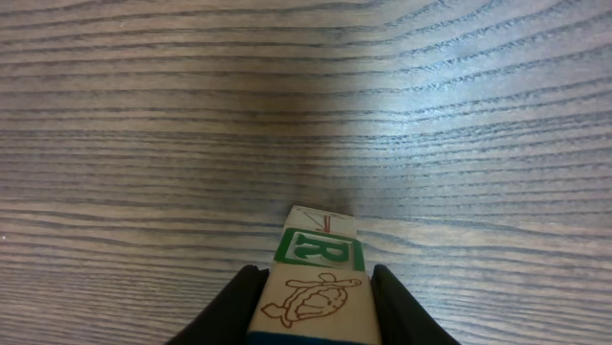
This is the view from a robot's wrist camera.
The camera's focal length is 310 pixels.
(1) Find the distance between the spot at pixel <583, 173> and the spot at pixel <595, 95>.
[A] 1.7 cm [B] 3.4 cm [C] 0.9 cm
Solution: B
(2) Which has more distance from the camera: the spot at pixel <583, 173> or the spot at pixel <98, 144>?
[A] the spot at pixel <98, 144> [B] the spot at pixel <583, 173>
Solution: A
(3) How far from the camera would you say the spot at pixel <71, 151> is?
[A] 7.4 cm [B] 16.3 cm
Solution: B
(4) If I'm looking through this camera, how far away is the spot at pixel <343, 134>?
[A] 7.0 cm [B] 30.2 cm [C] 14.5 cm
Solution: C
(5) How far off is the spot at pixel <467, 215> from the spot at pixel <182, 85>?
[A] 14.9 cm [B] 7.2 cm
Solution: A
(6) please estimate depth for the spot at pixel <595, 95>
[A] 8.2 cm [B] 13.0 cm
Solution: B
